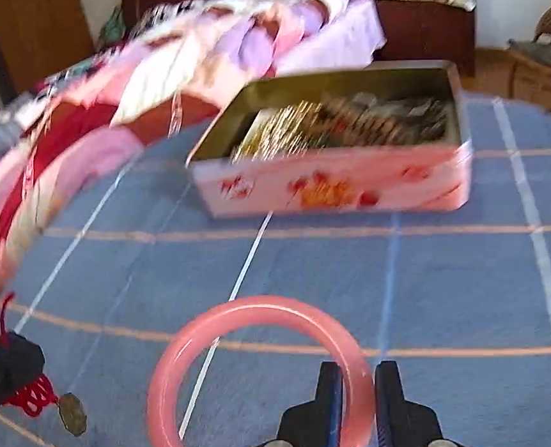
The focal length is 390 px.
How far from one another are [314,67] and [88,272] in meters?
1.143

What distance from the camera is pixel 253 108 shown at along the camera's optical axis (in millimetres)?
392

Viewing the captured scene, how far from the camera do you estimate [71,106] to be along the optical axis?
2.885ft

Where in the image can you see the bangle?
[258,385]

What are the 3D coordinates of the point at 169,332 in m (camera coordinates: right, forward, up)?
(-0.066, 0.226, -0.063)

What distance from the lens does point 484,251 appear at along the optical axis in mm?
206

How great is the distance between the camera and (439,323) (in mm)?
179

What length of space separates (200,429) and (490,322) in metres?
0.154

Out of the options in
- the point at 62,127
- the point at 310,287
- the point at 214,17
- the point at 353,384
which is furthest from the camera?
the point at 214,17

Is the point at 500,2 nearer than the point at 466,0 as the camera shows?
No

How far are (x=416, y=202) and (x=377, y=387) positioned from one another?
170mm

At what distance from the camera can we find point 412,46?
6.113 ft

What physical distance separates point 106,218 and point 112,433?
210 mm

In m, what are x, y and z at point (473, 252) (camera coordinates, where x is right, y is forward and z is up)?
(0.115, 0.207, -0.015)

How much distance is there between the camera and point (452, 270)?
0.664 feet

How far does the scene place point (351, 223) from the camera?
0.256m

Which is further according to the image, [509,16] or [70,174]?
[509,16]

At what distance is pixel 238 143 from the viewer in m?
0.363
